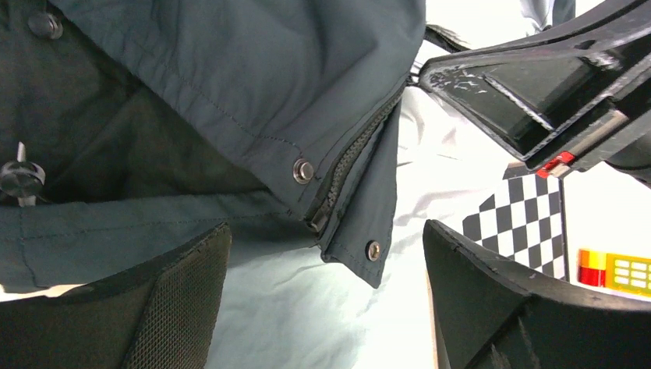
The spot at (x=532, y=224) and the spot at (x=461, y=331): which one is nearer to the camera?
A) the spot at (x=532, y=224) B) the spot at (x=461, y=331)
B
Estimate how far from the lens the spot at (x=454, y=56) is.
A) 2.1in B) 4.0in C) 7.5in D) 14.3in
C
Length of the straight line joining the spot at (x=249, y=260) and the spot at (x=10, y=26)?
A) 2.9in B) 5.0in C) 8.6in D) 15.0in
C
